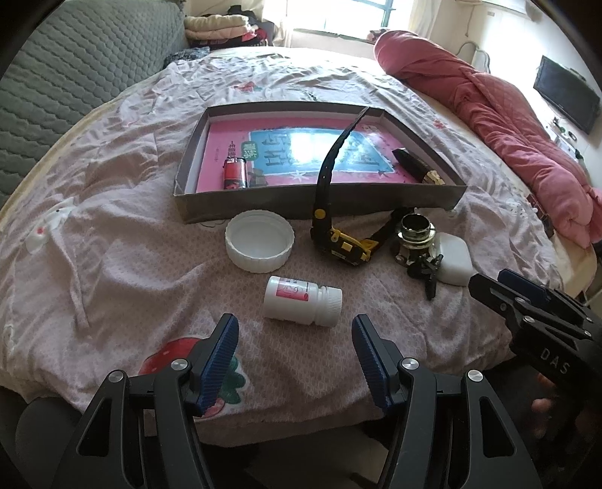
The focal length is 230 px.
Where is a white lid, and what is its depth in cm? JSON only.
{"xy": [260, 238], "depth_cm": 16.7}
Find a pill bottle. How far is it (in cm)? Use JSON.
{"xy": [304, 302], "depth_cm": 13.5}
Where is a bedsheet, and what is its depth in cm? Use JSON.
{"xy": [116, 284], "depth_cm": 13.8}
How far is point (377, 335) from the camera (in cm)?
9.4
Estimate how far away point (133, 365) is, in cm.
11.5
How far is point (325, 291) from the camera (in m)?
0.141
